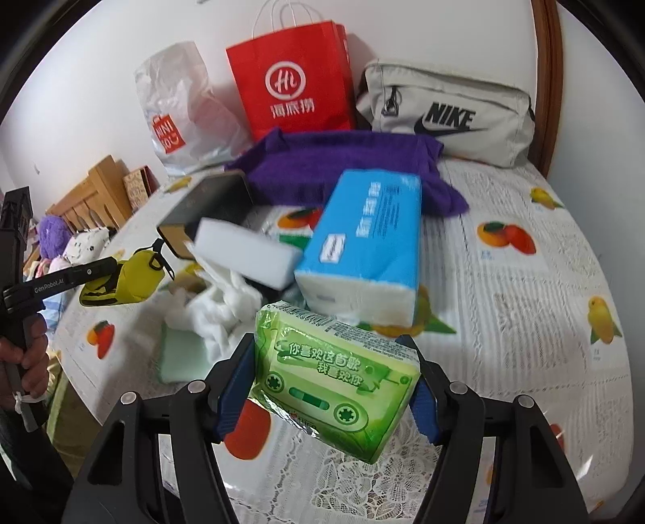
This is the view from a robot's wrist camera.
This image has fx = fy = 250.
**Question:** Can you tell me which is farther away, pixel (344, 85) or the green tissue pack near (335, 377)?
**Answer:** pixel (344, 85)

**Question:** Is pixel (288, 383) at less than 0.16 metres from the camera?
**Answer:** yes

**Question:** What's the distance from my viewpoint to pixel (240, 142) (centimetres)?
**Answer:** about 49.4 centimetres

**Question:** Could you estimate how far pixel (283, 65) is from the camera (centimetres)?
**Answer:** about 35.0 centimetres

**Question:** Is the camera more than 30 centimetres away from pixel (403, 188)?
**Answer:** no

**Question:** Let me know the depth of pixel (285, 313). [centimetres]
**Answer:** about 9.8 centimetres

